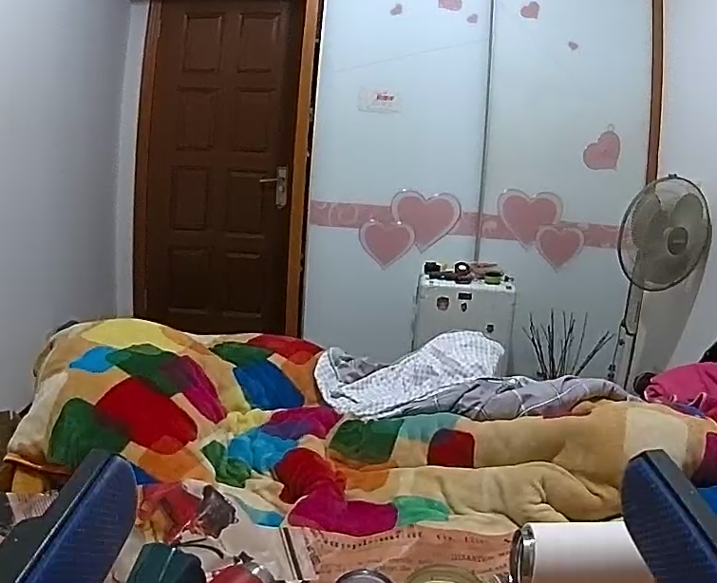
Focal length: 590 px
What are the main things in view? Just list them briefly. Door, wardrobe, fan, suitcase, bedding, white cylinder
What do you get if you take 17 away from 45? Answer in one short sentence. Taking 17 away from 45 leaves 28.
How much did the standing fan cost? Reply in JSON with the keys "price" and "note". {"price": null, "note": "The photo can't show what the fan cost."}
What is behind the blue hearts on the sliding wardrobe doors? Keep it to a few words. The hearts are pink, not blue.
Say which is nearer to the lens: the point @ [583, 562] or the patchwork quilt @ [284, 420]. the point @ [583, 562]
